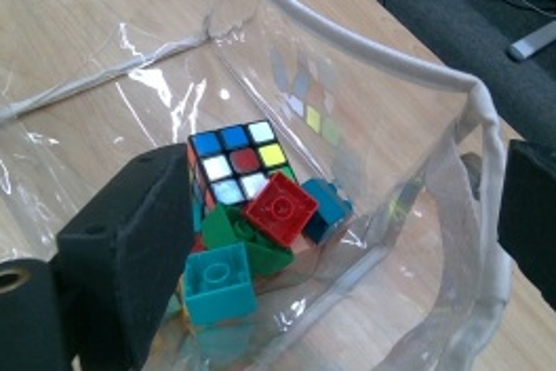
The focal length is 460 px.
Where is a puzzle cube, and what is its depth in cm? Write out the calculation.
Position in the image: (217, 289)
Endpoints: (209, 249), (224, 319)
Apparent size = √((224 − 209)² + (319 − 249)²) = 72 px
Actual size ≈ 3.6 cm
Depth = focal length × actual size / apparent size = 460 × 3.6 / 72 = 23.0 cm
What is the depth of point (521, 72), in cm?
160.5
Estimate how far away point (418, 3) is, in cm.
166.8
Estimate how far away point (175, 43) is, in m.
0.399
